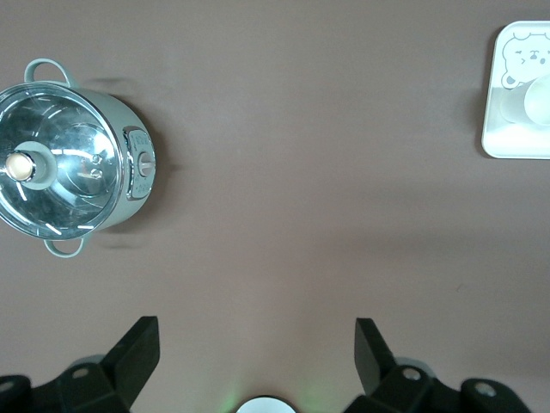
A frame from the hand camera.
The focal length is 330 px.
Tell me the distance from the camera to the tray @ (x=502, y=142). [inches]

I'd estimate 22.8 inches.

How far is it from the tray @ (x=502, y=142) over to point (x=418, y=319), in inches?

Straight line: 14.4 inches.

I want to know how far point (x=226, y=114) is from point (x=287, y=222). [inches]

9.1 inches

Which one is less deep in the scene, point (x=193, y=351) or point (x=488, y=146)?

That would be point (x=488, y=146).

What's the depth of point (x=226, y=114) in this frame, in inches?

23.9 inches from the camera.

